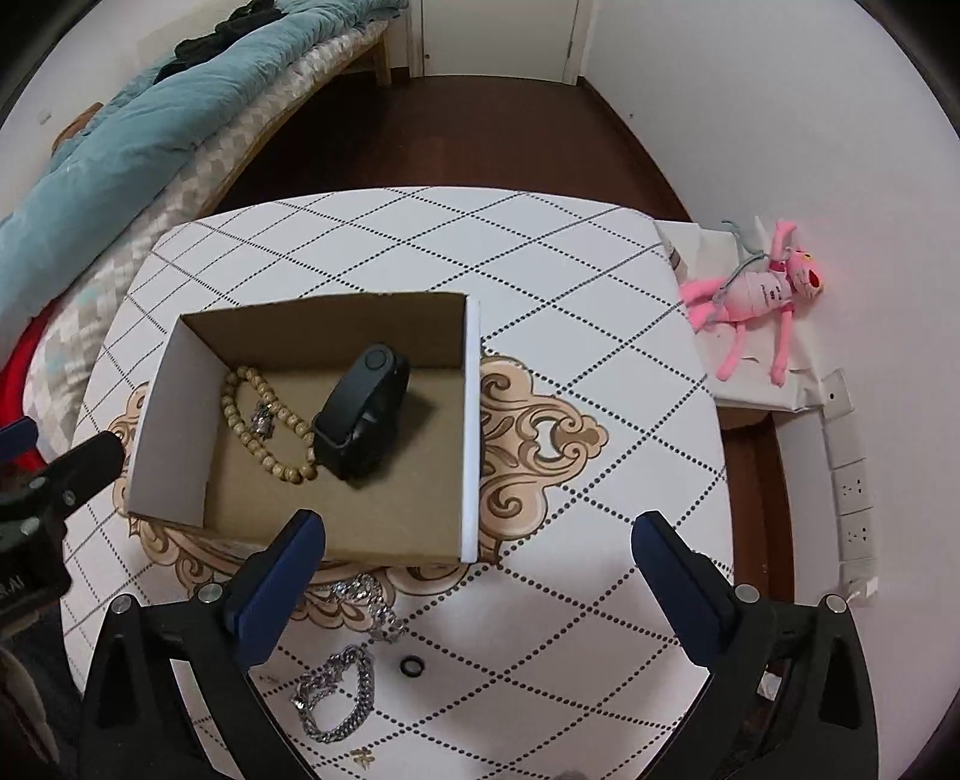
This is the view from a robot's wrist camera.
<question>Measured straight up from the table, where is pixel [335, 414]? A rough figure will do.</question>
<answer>5 cm</answer>
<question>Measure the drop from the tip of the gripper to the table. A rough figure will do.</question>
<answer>8 cm</answer>
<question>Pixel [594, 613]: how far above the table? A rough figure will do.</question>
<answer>0 cm</answer>
